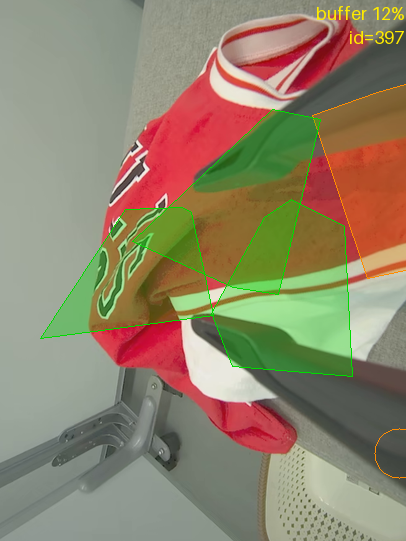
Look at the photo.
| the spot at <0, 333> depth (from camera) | 535 millimeters. |
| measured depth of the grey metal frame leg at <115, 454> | 725 millimeters. |
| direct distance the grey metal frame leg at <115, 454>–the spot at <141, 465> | 69 millimeters. |
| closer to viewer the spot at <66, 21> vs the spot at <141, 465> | The spot at <66, 21>. |
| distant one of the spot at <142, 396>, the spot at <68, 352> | The spot at <142, 396>. |
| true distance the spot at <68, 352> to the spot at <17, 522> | 321 millimeters. |
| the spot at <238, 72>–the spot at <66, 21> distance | 501 millimeters. |
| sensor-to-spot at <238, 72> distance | 147 millimeters. |
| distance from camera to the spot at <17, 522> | 538 millimeters. |
